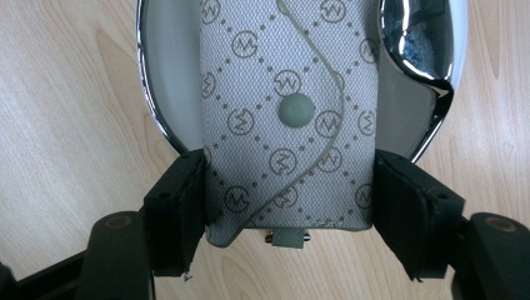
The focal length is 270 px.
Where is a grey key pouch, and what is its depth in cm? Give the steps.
Pixel: (290, 118)
Edge pixels: (204, 123), (375, 123)
Apparent span = 375 - 204 = 171 px
Actual span ≈ 5.3 cm
Distance = focal length × actual span / apparent span = 270 × 5.3 / 171 = 8.4 cm
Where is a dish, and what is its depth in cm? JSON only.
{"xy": [149, 80], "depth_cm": 11.4}
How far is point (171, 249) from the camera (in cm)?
6.8
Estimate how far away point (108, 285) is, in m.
0.048
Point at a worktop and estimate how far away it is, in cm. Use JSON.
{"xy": [69, 125], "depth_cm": 17.3}
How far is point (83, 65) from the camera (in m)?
0.167
